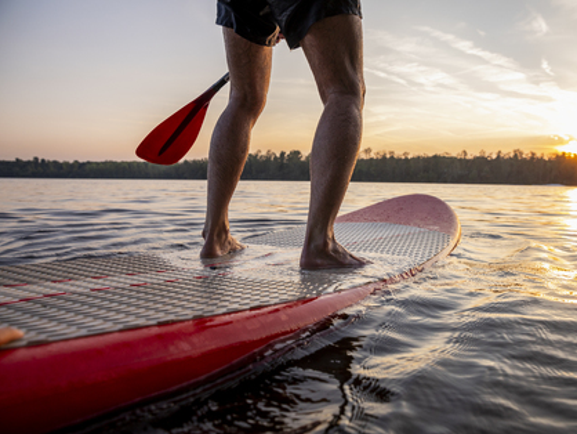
i need the depth for the paddle seen at [178, 130]
Roughly is fine. Tell me briefly.
Roughly 1.7 metres from the viewpoint.
